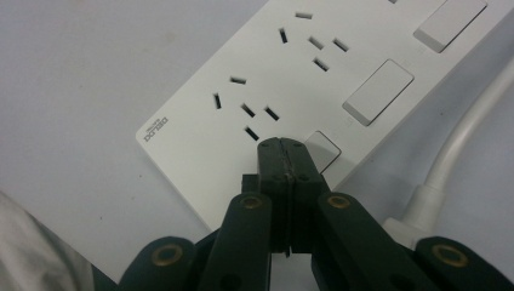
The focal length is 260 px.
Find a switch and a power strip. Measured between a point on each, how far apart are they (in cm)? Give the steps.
Switch: at (389, 80), depth ≈ 11.3 cm
Power strip: at (331, 66), depth ≈ 11.9 cm
Gap in the image plane ≈ 2.5 cm
Depth gap = 11.9 − 11.3 = 0.6 cm
Straight-line distance = √(gap in the image plane² + depth gap²) = √(2.5² + 0.6²) = 2.6 cm
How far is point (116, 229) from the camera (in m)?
0.149
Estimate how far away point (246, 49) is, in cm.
12.9
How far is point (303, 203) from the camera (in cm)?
7.5
